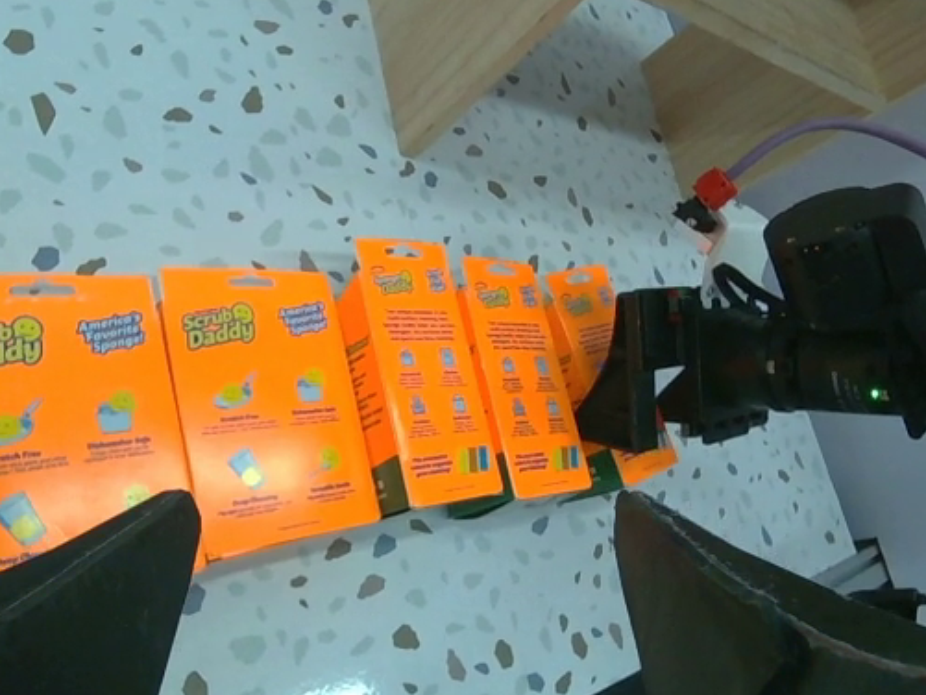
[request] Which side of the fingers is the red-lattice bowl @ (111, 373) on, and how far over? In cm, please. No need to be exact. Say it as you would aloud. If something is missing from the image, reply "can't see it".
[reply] can't see it
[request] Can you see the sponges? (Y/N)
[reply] Y
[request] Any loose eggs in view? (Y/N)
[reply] N
